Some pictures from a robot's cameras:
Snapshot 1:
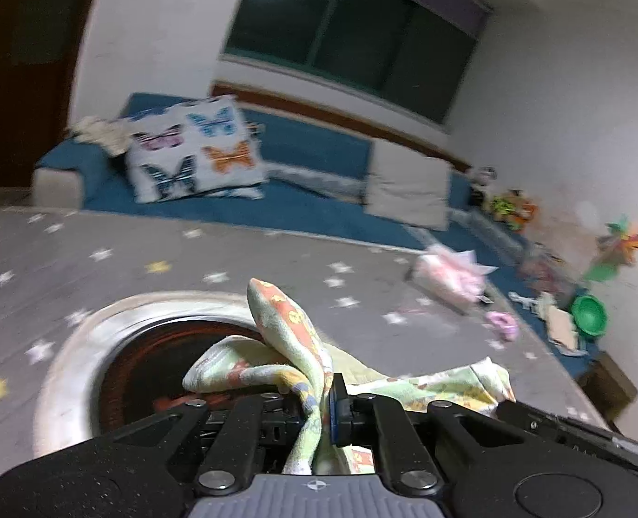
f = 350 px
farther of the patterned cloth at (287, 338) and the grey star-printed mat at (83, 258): the grey star-printed mat
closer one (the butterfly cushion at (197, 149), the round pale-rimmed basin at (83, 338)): the round pale-rimmed basin
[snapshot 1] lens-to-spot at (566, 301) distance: 154 centimetres
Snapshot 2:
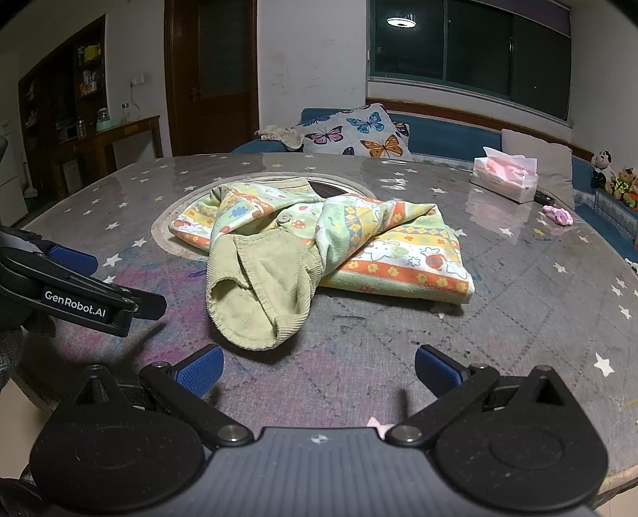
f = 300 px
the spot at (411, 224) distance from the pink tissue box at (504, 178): 37 centimetres
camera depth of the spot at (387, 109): 197 centimetres
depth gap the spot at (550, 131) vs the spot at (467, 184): 136 centimetres
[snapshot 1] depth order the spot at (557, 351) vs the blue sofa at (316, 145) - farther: the blue sofa at (316, 145)
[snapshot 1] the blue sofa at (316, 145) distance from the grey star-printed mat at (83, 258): 166 centimetres
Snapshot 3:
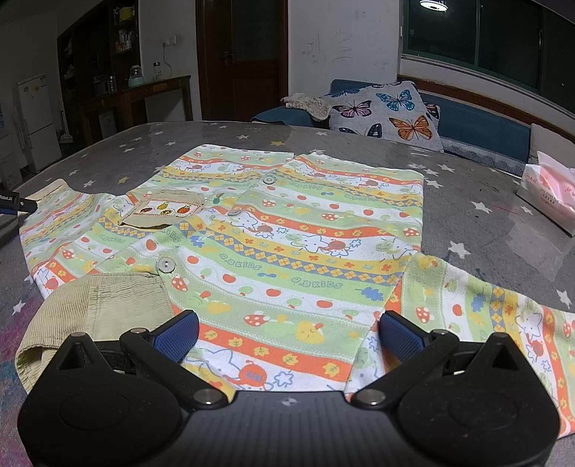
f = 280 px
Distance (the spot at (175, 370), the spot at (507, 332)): 19 centimetres
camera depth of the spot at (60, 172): 44 centimetres
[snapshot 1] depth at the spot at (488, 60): 244 centimetres
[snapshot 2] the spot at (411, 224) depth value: 25 centimetres
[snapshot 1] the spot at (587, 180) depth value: 167 centimetres
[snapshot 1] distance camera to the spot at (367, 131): 232 centimetres
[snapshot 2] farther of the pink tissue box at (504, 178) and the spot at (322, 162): the spot at (322, 162)
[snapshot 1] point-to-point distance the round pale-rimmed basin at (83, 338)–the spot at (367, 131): 234 centimetres
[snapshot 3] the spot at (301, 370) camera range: 12 centimetres
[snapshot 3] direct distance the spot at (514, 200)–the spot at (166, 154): 57 centimetres
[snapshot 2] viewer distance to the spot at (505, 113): 194 centimetres
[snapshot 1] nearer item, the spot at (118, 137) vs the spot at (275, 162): the spot at (118, 137)
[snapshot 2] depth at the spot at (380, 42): 199 centimetres
